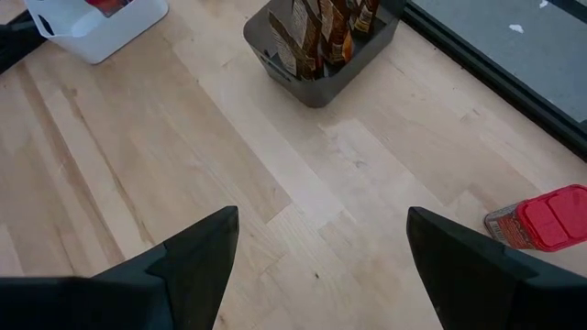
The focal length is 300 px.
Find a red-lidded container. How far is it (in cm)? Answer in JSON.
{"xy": [540, 220], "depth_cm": 26.8}
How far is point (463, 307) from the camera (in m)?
0.075
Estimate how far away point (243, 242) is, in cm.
39.1
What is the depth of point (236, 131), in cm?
44.1
